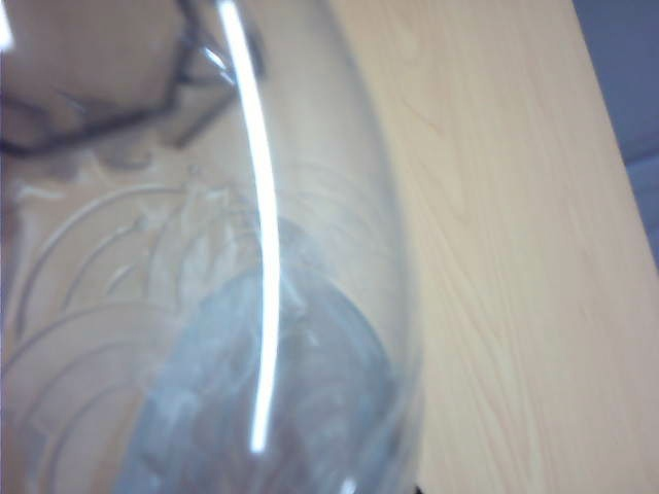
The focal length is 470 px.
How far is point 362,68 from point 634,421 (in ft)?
1.32

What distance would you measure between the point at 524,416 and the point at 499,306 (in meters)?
0.08

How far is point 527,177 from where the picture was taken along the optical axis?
42.5cm

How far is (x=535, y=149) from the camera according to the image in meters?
0.45

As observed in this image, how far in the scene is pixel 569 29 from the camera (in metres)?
0.60

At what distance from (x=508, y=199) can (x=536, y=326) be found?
10.7 centimetres

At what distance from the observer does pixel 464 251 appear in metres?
0.34

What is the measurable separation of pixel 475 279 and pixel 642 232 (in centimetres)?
36.5

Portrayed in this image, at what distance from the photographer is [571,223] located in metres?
0.46

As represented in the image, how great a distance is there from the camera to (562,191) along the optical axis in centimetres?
46.3

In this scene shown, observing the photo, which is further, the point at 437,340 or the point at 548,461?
the point at 548,461

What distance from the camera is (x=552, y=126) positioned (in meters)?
0.49

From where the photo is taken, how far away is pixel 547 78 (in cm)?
51.3

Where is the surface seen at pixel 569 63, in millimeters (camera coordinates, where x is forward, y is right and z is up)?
(569, 283, 220)

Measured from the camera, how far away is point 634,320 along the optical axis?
1.616ft

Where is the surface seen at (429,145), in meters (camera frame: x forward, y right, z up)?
(0.344, 0.069, 0.073)

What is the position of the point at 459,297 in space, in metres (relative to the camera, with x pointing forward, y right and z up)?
(0.320, 0.085, -0.036)

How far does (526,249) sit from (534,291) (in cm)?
3.6

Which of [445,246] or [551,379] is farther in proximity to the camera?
[551,379]

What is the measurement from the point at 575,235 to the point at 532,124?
11.6cm

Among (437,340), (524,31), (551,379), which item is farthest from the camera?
(524,31)

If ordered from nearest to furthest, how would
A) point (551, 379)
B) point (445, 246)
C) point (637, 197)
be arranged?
point (445, 246)
point (551, 379)
point (637, 197)

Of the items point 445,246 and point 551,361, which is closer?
point 445,246
